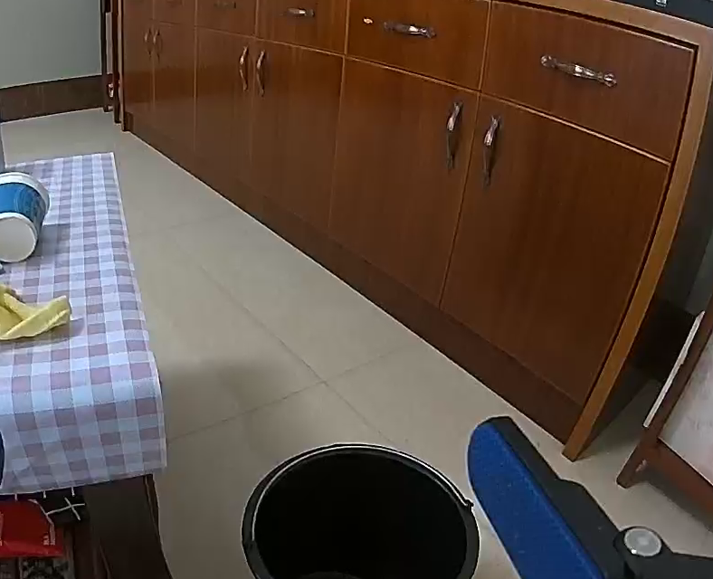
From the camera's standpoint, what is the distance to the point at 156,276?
1.331m

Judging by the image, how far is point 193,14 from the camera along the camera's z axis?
5.348 feet

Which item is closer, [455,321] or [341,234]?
[455,321]

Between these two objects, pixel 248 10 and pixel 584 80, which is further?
pixel 248 10

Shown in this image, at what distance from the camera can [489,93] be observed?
93.8 cm

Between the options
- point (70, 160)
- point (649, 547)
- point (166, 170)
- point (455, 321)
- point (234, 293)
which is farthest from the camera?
point (166, 170)

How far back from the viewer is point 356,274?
1.373 metres

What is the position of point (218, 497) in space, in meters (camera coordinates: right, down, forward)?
(-0.202, 0.326, 0.804)

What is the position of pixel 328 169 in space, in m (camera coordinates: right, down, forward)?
(-0.064, -0.293, 1.342)

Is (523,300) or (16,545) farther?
(523,300)

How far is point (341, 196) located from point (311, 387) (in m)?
0.497

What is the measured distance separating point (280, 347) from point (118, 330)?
761 millimetres

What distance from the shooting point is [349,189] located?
51.39 inches

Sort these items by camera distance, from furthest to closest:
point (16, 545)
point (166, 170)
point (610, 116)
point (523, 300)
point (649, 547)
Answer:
1. point (166, 170)
2. point (523, 300)
3. point (610, 116)
4. point (16, 545)
5. point (649, 547)

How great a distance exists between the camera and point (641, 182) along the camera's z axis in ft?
2.537

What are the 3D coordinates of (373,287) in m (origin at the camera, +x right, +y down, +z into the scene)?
(0.041, -0.005, 1.342)

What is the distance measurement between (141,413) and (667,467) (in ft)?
2.971

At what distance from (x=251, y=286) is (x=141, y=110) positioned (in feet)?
4.269

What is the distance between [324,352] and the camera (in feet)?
3.829

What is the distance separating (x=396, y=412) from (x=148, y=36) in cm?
175.6

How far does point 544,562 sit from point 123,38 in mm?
2598

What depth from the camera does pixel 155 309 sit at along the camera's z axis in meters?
1.208

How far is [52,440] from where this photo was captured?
34.4 cm
